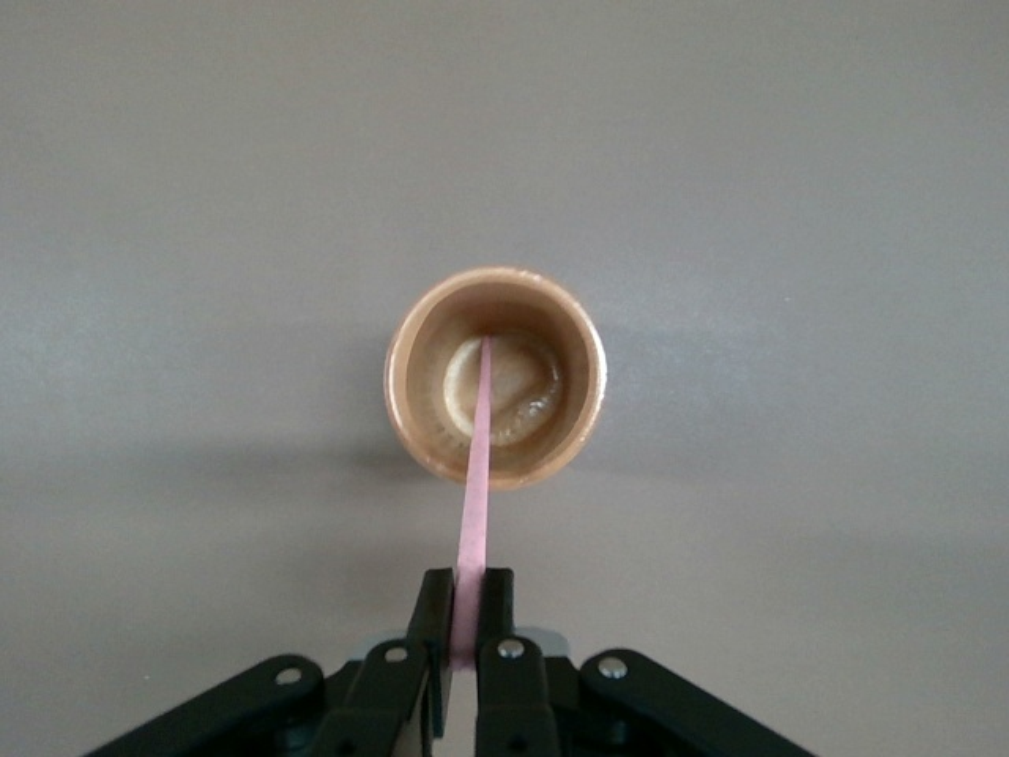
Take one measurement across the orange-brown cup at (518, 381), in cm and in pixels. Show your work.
True span ~ 7.9 cm
Edge pixels: (389, 354), (600, 398)
Apparent span = sqrt((600 - 389)**2 + (398 - 354)**2) = 216 px
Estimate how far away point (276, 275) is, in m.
0.347
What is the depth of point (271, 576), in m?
0.342
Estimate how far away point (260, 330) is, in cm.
34.6
